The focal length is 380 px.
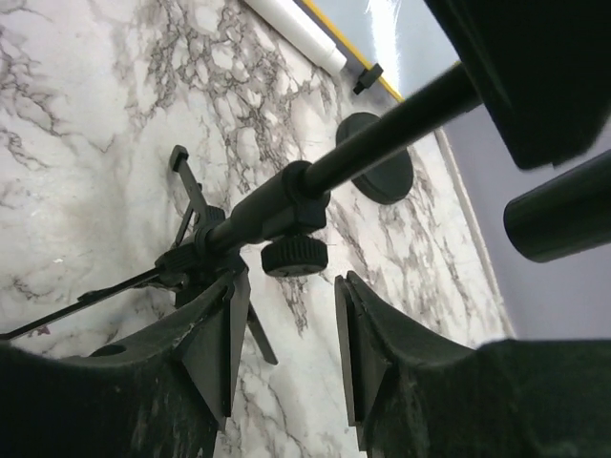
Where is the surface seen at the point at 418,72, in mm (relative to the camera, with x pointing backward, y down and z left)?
(-443, -189, -131)

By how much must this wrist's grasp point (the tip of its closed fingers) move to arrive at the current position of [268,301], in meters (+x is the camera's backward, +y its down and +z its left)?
(-0.137, 0.033, 0.024)

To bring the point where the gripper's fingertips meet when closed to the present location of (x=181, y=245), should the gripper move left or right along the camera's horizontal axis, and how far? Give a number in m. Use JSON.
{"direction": "left", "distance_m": 0.053}

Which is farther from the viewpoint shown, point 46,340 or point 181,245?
point 46,340

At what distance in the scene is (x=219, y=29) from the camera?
13.99 inches

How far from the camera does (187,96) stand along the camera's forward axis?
1.003 ft

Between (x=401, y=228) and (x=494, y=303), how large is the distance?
0.188 m

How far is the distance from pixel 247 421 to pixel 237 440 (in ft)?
0.042

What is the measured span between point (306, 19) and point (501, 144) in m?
0.323

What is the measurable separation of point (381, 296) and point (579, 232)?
224 mm

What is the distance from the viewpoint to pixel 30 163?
8.62 inches

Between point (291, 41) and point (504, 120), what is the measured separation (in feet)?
1.286

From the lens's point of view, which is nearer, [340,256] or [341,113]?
[340,256]

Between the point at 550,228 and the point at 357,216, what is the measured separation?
0.229 meters

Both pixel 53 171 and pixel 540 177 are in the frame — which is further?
pixel 540 177

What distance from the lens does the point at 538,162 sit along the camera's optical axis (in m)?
0.071

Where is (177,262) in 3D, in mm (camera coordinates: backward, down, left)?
(-173, 14, 61)

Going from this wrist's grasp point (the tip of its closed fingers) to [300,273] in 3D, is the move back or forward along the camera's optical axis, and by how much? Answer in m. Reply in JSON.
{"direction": "back", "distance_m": 0.021}

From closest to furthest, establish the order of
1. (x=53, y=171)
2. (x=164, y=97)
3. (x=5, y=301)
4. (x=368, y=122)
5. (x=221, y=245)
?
1. (x=221, y=245)
2. (x=5, y=301)
3. (x=53, y=171)
4. (x=164, y=97)
5. (x=368, y=122)

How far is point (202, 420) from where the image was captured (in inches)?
3.78

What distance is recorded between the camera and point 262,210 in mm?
127

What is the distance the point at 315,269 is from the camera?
0.408 ft

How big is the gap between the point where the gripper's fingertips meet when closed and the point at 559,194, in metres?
0.120

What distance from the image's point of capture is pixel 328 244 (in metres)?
0.346

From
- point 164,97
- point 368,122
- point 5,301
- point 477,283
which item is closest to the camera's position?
point 5,301

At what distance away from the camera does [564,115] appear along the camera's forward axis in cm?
6.4

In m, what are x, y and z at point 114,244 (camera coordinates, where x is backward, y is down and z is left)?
(-0.232, 0.008, 0.121)
